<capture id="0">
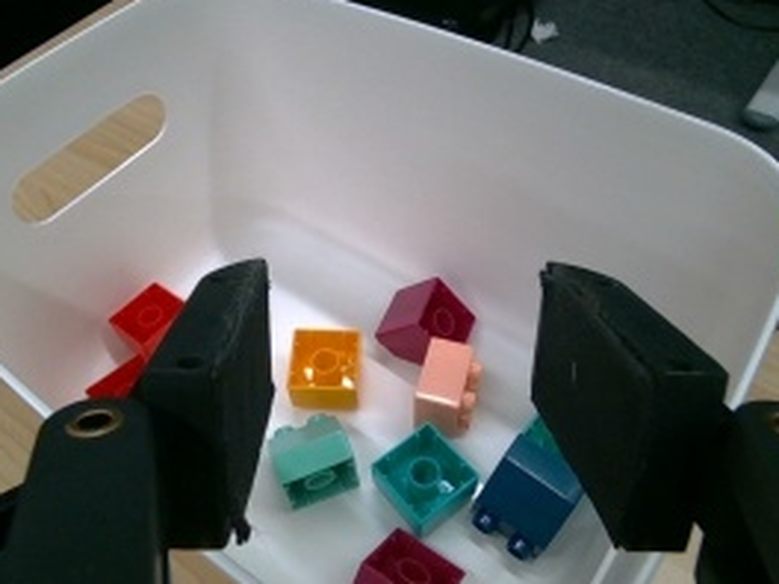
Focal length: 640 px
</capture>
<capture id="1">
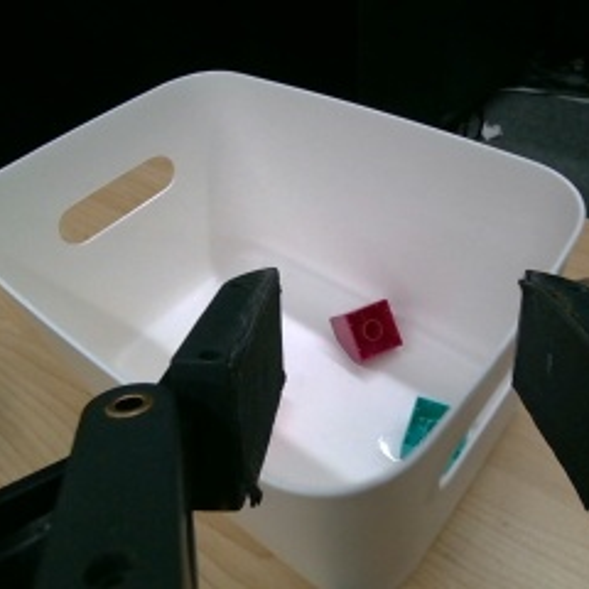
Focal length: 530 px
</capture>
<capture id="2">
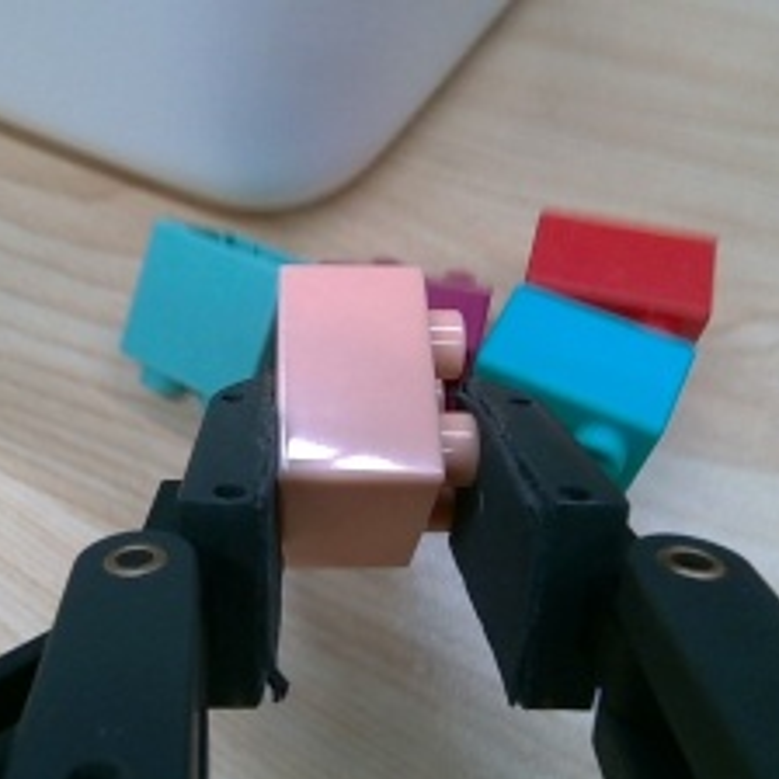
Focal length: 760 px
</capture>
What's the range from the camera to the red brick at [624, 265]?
134 mm.
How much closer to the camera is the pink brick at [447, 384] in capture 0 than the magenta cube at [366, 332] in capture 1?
67 mm.
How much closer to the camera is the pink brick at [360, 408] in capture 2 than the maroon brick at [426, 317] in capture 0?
213 mm.
